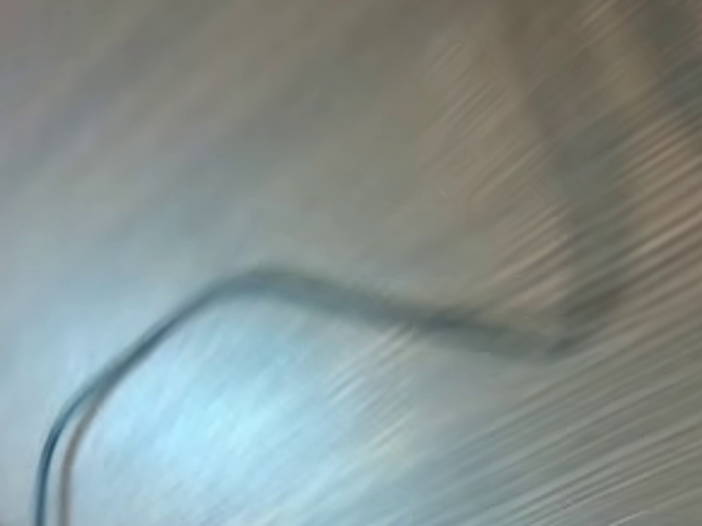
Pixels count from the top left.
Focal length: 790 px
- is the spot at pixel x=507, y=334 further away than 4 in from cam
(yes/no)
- Yes
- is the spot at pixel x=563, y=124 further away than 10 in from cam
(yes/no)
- No
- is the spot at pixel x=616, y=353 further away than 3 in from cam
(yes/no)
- Yes
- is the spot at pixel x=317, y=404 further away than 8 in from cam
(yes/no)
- Yes
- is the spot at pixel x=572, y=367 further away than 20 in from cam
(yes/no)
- No
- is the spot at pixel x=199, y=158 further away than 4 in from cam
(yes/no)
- Yes
